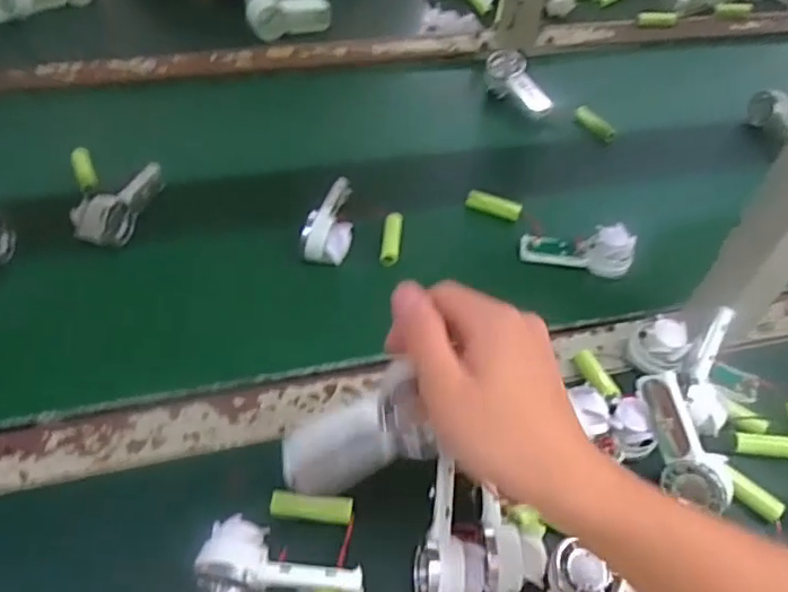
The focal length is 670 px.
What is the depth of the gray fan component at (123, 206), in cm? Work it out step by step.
Endpoints: (73, 230), (163, 185)
Real size ≈ 8.7 cm
Size in the image = √((163 − 73)² + (230 − 185)²) = 101 px
Depth = focal length × real size / size in the image = 670 × 8.7 / 101 = 57.7 cm
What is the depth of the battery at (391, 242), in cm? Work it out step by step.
Endpoints: (395, 212), (388, 266)
Real size ≈ 4.8 cm
Size in the image = √((395 − 388)² + (266 − 212)²) = 54 px
Depth = focal length × real size / size in the image = 670 × 4.8 / 54 = 59.6 cm
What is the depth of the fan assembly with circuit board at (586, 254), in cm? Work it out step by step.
Endpoints: (518, 250), (635, 250)
Real size ≈ 10.0 cm
Size in the image = 635 − 518 = 117 px
Depth = focal length × real size / size in the image = 670 × 10.0 / 117 = 57.3 cm
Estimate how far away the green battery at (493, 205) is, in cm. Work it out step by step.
Endpoints: (466, 197), (521, 214)
Real size ≈ 5.2 cm
Size in the image = √((521 − 466)² + (214 − 197)²) = 58 px
Depth = focal length × real size / size in the image = 670 × 5.2 / 58 = 60.1 cm
